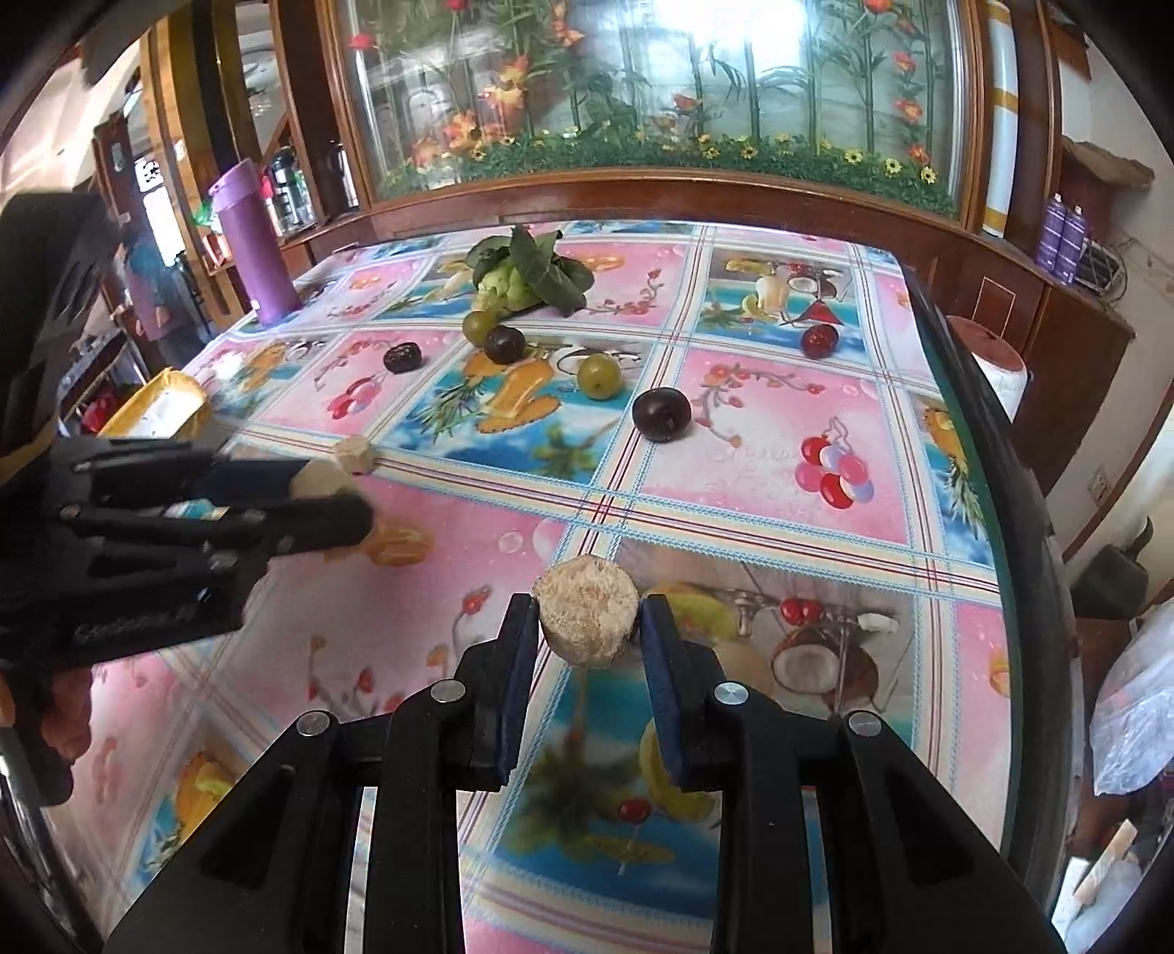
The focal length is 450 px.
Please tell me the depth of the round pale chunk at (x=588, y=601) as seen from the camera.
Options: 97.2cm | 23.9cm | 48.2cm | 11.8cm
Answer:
11.8cm
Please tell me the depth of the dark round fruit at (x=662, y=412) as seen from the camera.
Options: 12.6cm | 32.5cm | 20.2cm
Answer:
20.2cm
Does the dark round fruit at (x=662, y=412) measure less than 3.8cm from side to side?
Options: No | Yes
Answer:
Yes
